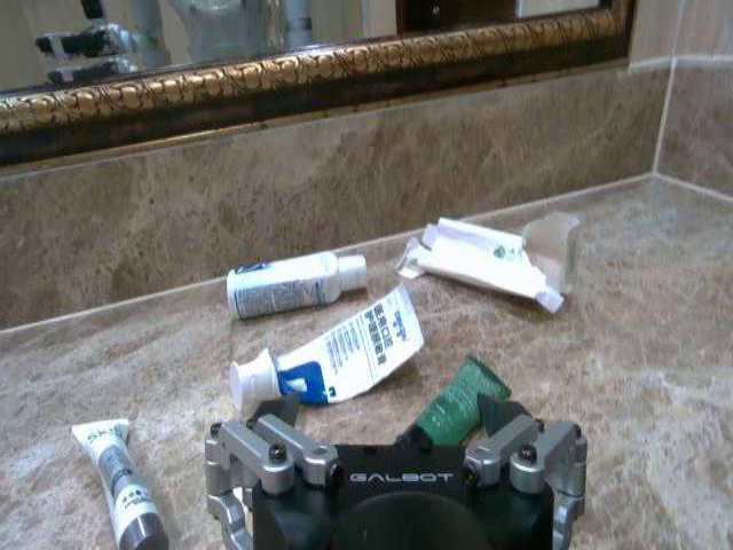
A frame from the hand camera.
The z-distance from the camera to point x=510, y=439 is 14 centimetres.
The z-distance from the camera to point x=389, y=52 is 41 centimetres.
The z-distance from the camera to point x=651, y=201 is 49 centimetres.
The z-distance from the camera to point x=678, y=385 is 26 centimetres.
